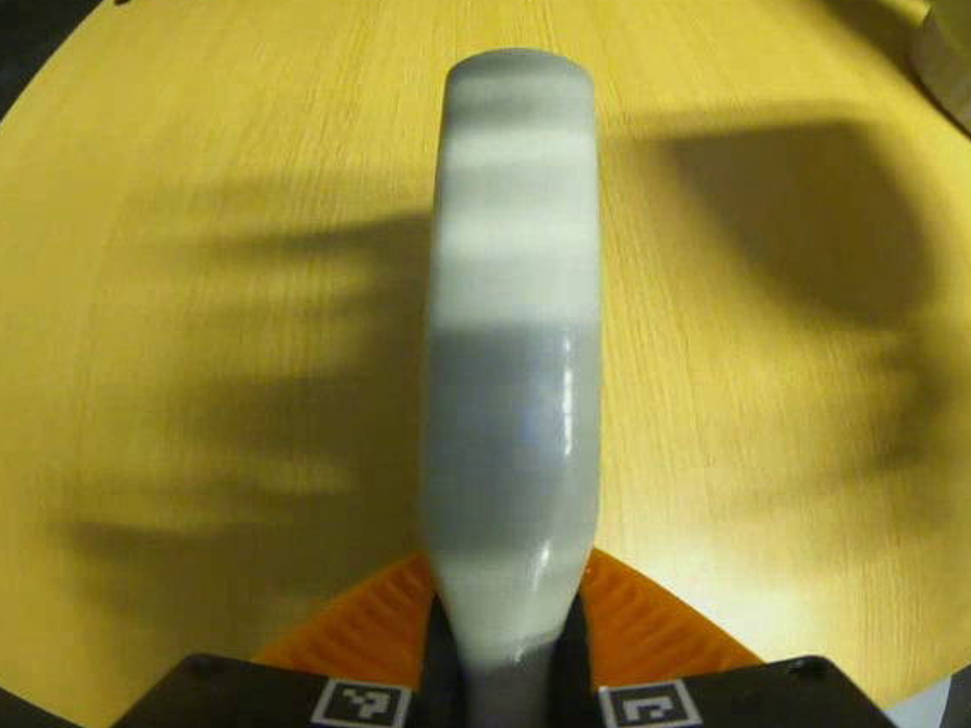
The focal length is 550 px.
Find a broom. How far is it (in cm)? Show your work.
Location: (512, 358)
Edge pixels: (421, 476), (599, 479)
Size in pixels = sqrt((599 - 421)^2 + (479 - 476)^2) = 178 px
True size ≈ 3.5 cm
Distance from the camera = focal length * true size / size in pixels = 550 * 3.5 / 178 = 10.8 cm
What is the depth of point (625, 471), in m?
0.186
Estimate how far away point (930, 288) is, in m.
0.229
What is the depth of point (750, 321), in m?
0.217
